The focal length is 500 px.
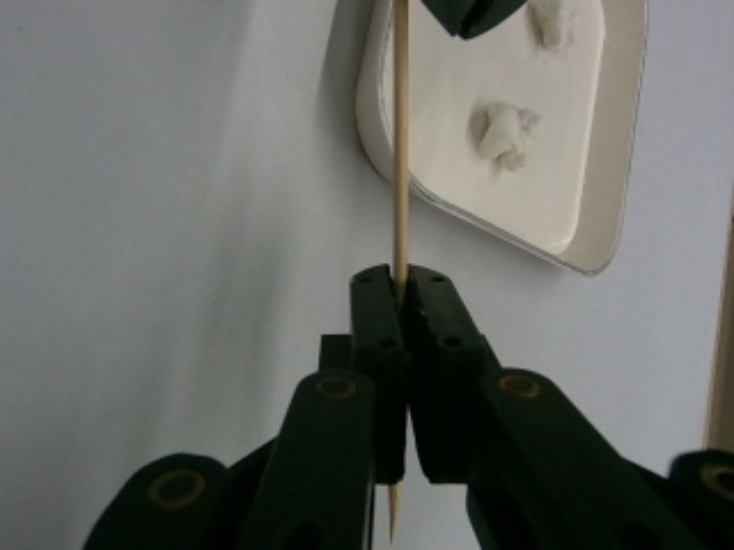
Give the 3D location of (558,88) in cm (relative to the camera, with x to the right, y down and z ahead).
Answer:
(8.3, -8.1, 21.7)

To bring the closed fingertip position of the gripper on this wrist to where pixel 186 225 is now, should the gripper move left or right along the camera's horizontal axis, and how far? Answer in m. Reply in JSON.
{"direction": "left", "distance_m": 0.048}

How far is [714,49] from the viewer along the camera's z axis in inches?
14.16

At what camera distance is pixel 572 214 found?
0.228 metres

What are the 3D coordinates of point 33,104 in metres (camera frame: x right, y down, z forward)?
(-0.064, -0.033, 0.094)

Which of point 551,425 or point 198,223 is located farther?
point 198,223

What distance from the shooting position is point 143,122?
0.351 ft

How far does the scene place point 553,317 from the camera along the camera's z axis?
0.740 feet

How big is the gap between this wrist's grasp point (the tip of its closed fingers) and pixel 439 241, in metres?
0.066

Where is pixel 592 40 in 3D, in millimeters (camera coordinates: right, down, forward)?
(106, -111, 236)

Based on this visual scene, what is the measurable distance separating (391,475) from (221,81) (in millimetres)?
96

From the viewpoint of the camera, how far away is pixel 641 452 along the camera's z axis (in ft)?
0.974

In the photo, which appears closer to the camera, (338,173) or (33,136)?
(33,136)

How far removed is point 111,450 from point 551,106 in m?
0.204

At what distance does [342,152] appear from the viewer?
0.144 metres

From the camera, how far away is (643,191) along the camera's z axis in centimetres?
28.4

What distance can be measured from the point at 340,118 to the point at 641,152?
213 millimetres

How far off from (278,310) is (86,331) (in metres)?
0.046

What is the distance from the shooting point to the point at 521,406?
0.211ft

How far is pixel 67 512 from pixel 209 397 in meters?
0.036

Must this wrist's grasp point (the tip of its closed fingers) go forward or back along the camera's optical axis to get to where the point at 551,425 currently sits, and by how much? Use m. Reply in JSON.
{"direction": "back", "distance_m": 0.051}

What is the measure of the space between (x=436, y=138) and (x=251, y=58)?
0.223 feet

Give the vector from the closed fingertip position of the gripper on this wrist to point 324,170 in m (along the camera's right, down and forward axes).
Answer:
(-0.018, -0.036, 0.027)

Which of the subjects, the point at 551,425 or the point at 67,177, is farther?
the point at 67,177

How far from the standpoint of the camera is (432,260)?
17.1cm

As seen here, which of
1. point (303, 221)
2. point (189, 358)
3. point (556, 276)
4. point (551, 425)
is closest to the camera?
point (551, 425)

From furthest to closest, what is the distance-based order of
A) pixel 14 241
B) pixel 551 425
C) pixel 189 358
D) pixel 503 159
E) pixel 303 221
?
pixel 503 159 → pixel 303 221 → pixel 189 358 → pixel 14 241 → pixel 551 425
